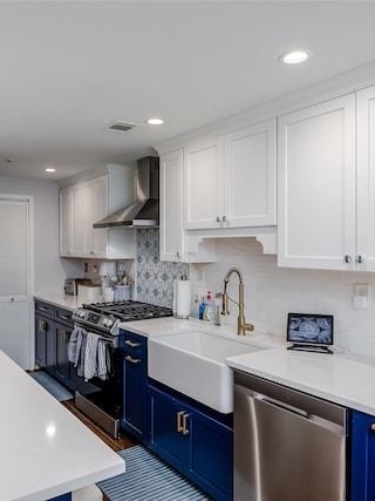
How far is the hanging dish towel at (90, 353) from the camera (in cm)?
338.3
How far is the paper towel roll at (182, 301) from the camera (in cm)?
349.2
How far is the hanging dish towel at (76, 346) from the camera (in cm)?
368.8
